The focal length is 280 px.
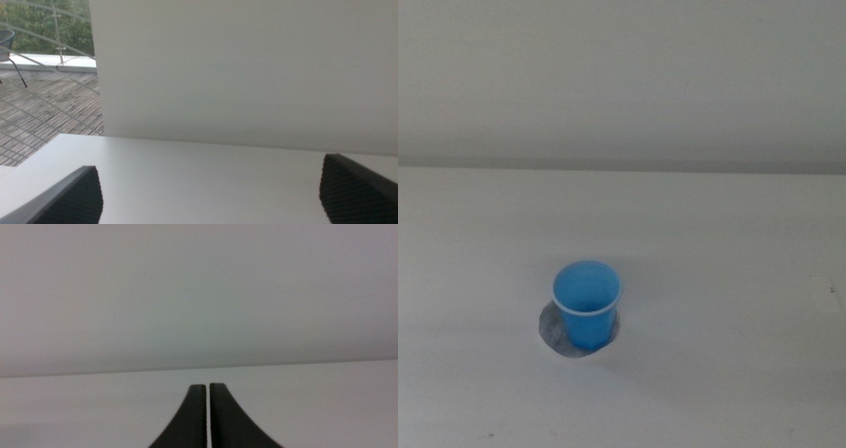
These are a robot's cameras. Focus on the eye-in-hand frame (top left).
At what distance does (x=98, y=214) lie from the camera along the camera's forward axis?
0.088 m

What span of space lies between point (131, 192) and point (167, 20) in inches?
13.06

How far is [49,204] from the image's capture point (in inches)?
3.11

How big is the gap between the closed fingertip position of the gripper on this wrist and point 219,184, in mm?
361

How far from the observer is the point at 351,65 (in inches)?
21.86

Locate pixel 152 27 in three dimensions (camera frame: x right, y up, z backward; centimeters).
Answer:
(-9.9, 17.2, -56.6)

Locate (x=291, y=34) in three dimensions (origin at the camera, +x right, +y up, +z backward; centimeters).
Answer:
(17.4, 15.3, -54.8)

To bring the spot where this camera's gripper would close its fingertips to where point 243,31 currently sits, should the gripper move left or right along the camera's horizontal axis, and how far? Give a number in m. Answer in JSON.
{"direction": "right", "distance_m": 0.076}

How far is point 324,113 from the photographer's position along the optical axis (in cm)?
59.9

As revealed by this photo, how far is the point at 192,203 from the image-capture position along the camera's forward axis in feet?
1.376

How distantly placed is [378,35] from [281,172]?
31.7 centimetres

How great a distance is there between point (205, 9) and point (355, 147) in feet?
1.429

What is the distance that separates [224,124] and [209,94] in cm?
7.9

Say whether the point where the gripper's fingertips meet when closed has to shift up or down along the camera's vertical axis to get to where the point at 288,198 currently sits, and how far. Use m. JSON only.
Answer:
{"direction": "down", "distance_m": 0.103}

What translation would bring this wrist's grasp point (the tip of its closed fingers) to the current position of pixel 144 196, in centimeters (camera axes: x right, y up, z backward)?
(-9.2, -9.9, -31.7)

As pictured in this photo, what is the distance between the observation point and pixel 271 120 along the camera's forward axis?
61.8 centimetres

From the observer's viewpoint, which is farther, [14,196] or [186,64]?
[186,64]

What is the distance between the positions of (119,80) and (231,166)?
0.305 m

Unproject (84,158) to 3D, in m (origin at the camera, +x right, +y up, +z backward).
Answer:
(-0.221, -0.085, -0.529)

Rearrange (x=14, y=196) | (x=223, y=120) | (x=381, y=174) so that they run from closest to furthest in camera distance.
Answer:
(x=14, y=196) < (x=381, y=174) < (x=223, y=120)

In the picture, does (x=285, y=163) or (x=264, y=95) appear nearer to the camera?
(x=285, y=163)

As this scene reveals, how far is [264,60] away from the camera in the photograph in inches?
22.51

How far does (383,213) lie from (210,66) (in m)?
0.526

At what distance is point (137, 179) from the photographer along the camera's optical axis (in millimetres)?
479

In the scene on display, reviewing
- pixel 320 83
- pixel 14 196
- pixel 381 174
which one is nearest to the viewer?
pixel 14 196

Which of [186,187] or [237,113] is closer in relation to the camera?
[186,187]

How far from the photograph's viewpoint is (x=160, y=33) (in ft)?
1.865
